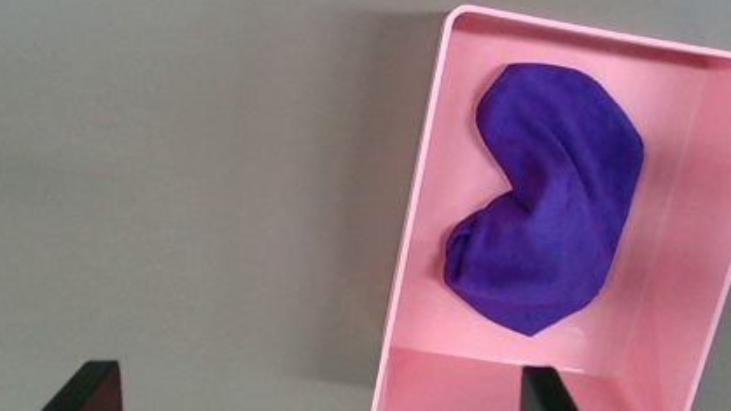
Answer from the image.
How far is the purple cloth @ (530, 257) laterally from where the fingertips are, in centimeters? Just the number. Use signs: + is left. -14.2
Would the gripper still be short of the purple cloth @ (530, 257) after advancing 75 centimetres in the direction it points? True or false? False.
